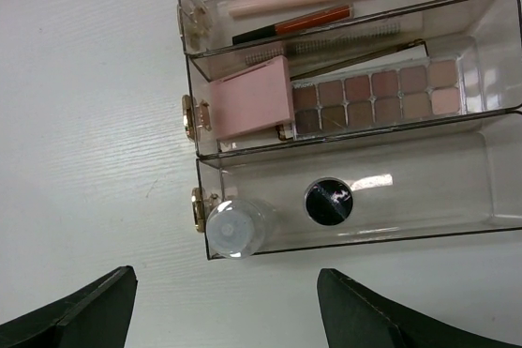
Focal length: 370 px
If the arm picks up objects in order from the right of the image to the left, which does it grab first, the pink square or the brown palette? The brown palette.
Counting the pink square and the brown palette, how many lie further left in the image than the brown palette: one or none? One.
